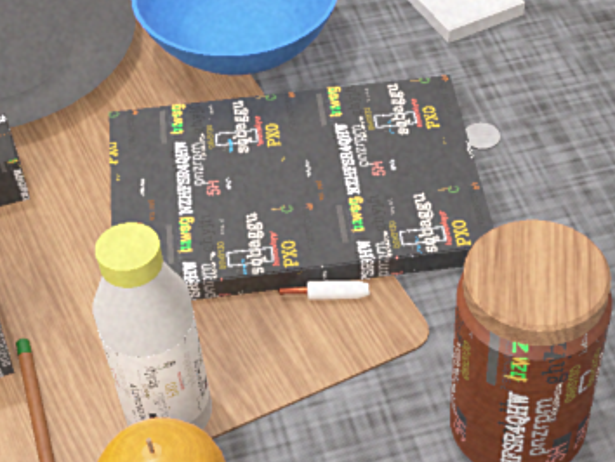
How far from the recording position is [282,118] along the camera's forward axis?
827 millimetres

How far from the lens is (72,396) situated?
27.72 inches

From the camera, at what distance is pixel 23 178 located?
31.52 inches

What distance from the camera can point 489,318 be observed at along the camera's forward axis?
0.566m

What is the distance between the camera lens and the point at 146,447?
60.7 cm
